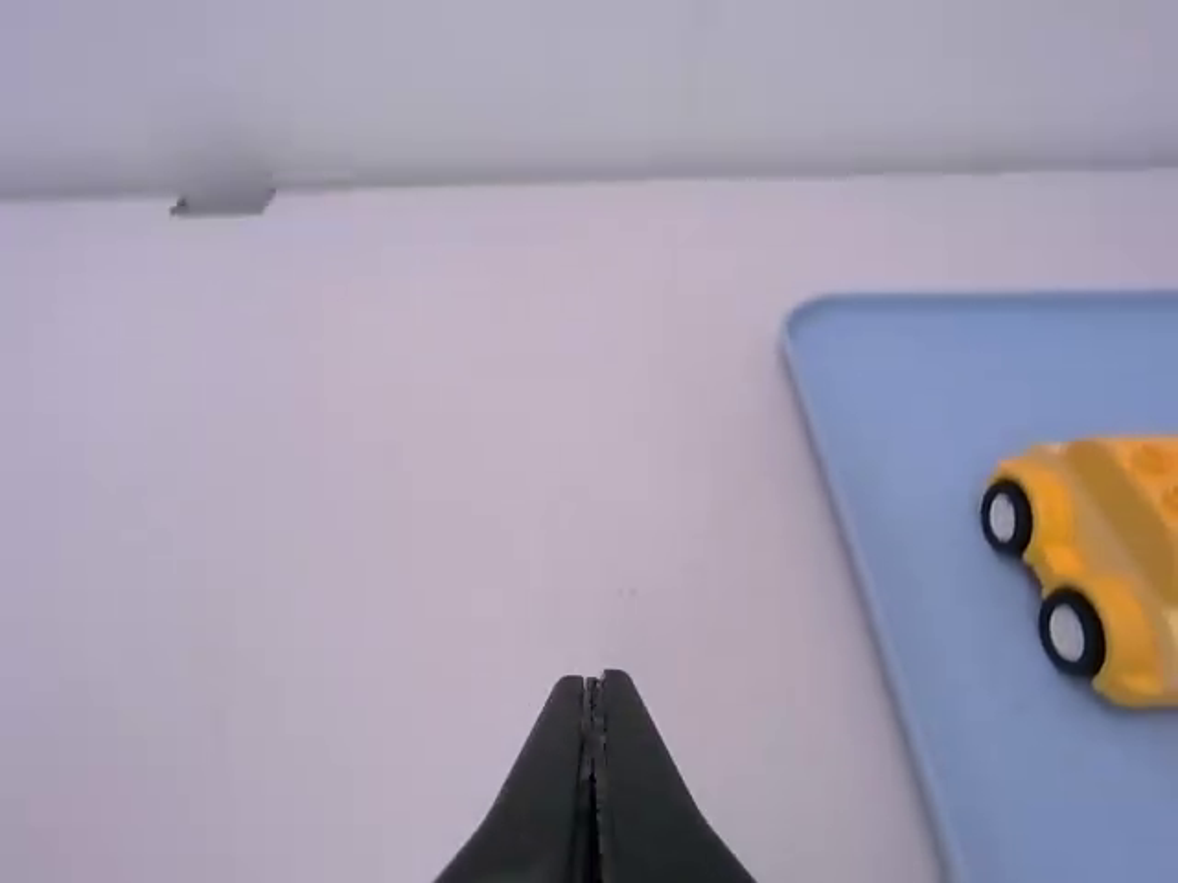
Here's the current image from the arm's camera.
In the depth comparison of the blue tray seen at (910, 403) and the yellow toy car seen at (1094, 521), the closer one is the yellow toy car.
